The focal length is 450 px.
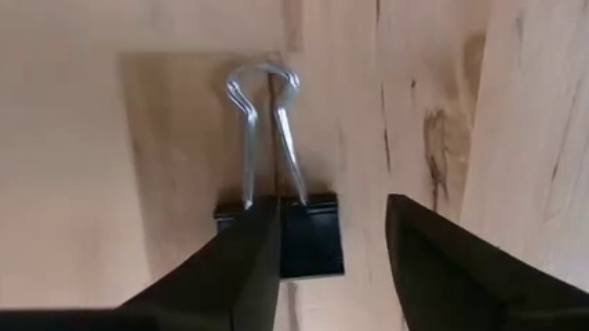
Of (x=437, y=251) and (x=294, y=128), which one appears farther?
(x=294, y=128)

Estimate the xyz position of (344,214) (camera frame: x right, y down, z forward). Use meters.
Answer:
(0.013, 0.013, 0.119)

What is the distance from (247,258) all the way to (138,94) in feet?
0.174

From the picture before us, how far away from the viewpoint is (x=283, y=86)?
0.341 feet

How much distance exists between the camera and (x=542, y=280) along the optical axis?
0.065 m

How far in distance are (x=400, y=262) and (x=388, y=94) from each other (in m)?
0.039

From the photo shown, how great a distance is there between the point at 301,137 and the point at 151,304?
60 millimetres

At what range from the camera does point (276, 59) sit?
101 mm

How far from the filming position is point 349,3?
9.6cm

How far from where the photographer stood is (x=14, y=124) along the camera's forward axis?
0.107 meters

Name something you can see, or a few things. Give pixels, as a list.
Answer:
- small black clip (287,229)

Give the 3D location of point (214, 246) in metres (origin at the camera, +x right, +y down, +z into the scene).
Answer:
(-0.014, 0.014, 0.078)

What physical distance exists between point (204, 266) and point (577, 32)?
9.6 cm

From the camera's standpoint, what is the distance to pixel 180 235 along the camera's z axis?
121 mm

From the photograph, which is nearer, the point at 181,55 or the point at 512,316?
the point at 512,316

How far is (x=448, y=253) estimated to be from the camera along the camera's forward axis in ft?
0.243

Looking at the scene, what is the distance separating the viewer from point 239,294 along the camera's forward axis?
6.3cm
